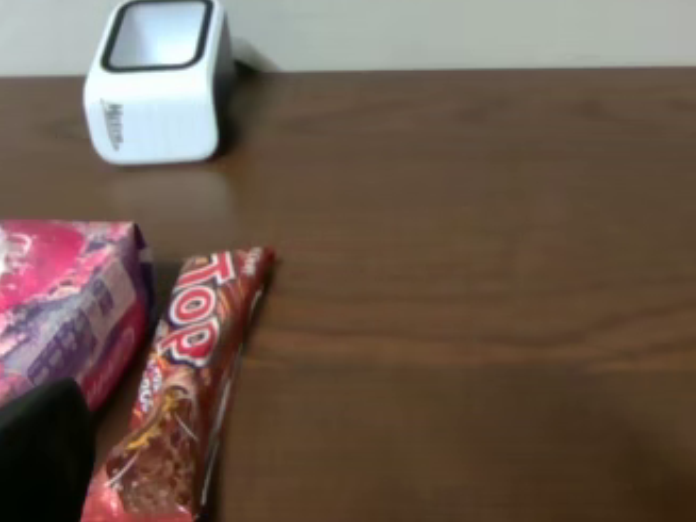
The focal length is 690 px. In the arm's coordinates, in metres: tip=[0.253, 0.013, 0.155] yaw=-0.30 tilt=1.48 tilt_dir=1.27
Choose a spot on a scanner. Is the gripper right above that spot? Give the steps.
Scanner: pixel (158, 79)
Going straight down, the gripper lands: below the picture
Offset right in the picture ≈ -0.181 m
Offset up in the picture ≈ 0.361 m
Picture right, in the arm's axes = (cos(yaw), sin(yaw)) = (cos(-0.30), sin(-0.30)) = (0.955, -0.296)
Picture up, in the arm's axes = (-sin(yaw), cos(yaw)) = (0.296, 0.955)
Move = offset right · picture right + offset up · picture up = -0.181 · (0.955, -0.296) + 0.361 · (0.296, 0.955) = (-0.066, 0.398) m
Target = tip + move = (0.253, 0.013) + (-0.066, 0.398) = (0.187, 0.411) m
Length of the move = √((-0.066)² + 0.398²) = 0.403 m
Lined up (within 0.02 m)? 0.403 ≥ 0.02, so no
